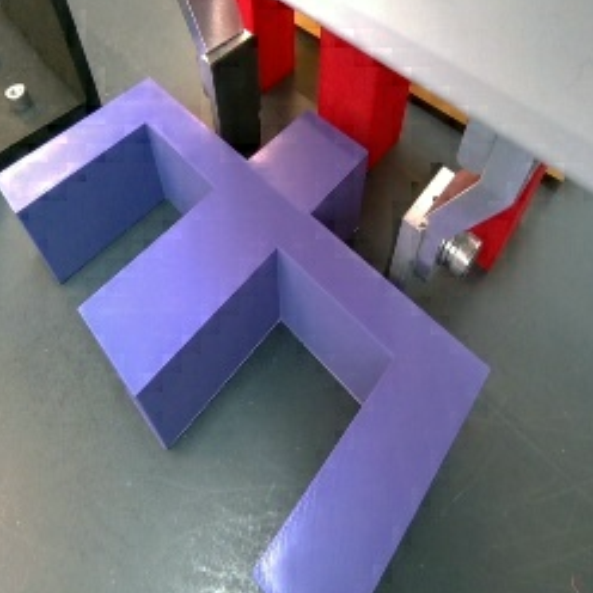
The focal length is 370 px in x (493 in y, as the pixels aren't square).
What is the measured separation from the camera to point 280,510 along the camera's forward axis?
0.110 meters

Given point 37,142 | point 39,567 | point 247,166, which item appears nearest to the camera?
point 39,567

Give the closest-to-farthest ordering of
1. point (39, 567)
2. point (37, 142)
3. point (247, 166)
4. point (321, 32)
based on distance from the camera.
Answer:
1. point (39, 567)
2. point (247, 166)
3. point (321, 32)
4. point (37, 142)

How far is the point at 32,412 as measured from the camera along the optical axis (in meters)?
0.123

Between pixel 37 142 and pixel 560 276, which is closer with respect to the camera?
pixel 560 276

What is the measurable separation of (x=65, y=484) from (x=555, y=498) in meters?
0.149

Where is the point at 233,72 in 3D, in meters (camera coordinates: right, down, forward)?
(-0.026, -0.069, 0.153)

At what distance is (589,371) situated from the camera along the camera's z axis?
13.1 centimetres

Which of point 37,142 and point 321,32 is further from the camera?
point 37,142

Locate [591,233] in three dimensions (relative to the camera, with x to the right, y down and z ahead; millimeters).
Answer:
(126, -20, 160)

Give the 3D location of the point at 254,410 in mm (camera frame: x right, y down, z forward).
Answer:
(-14, 28, 124)

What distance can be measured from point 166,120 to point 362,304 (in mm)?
96

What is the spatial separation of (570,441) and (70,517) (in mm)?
156

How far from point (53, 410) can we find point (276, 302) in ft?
0.262

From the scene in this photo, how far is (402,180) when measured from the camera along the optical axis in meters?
0.175

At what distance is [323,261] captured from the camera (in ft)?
0.371

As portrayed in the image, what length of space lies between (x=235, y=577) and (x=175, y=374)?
4.5 cm

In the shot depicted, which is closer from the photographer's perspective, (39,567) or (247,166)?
(39,567)

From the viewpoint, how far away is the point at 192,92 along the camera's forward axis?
0.679ft

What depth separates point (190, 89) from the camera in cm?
20.8

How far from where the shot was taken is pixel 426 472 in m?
0.086

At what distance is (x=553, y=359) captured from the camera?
13.3 cm

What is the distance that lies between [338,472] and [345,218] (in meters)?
0.081
